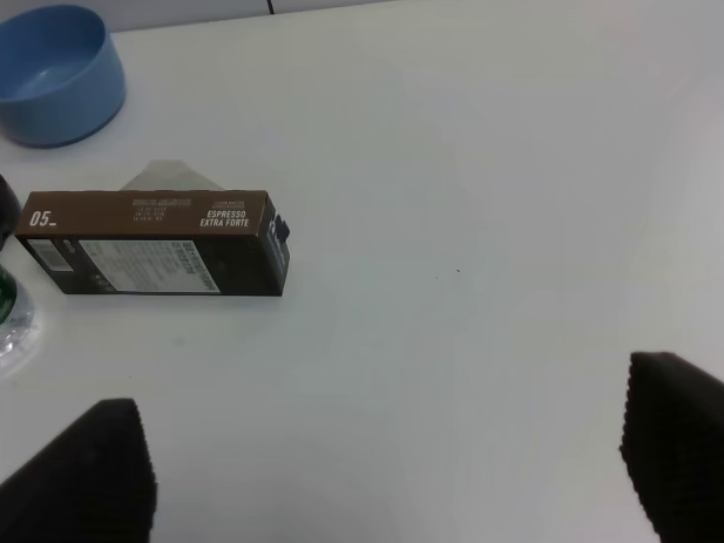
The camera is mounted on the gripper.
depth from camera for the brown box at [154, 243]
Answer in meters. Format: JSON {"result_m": 0.409}
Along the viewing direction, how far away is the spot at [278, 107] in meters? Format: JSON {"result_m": 0.567}
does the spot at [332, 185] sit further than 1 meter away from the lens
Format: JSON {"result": false}
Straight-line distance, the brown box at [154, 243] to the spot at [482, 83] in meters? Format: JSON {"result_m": 0.293}
